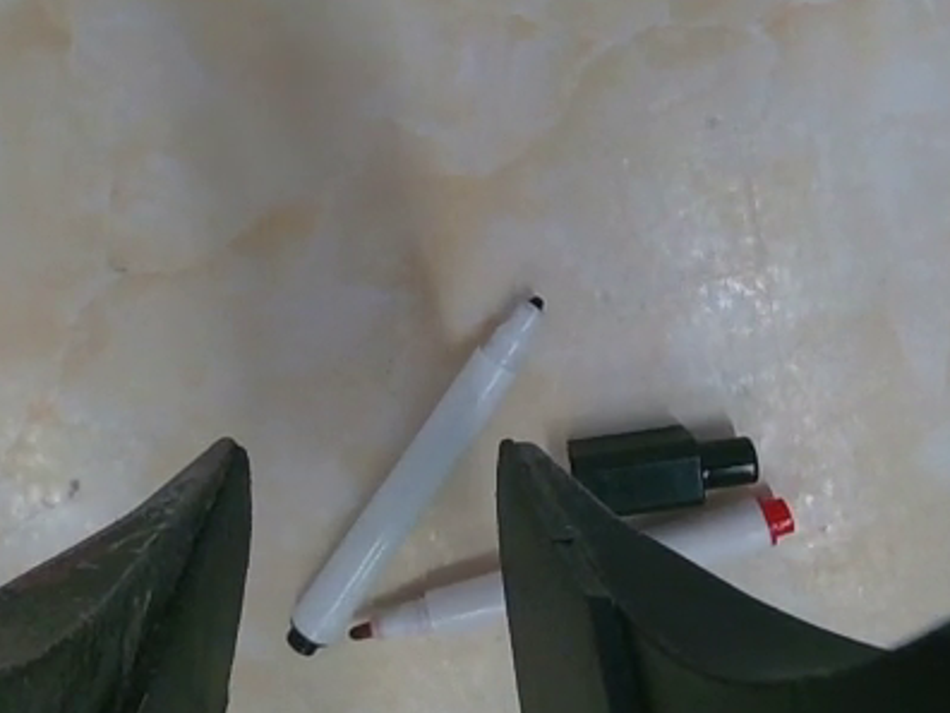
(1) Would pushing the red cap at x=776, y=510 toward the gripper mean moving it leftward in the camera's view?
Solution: yes
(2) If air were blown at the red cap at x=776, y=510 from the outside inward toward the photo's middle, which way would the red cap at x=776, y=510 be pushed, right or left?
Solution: left
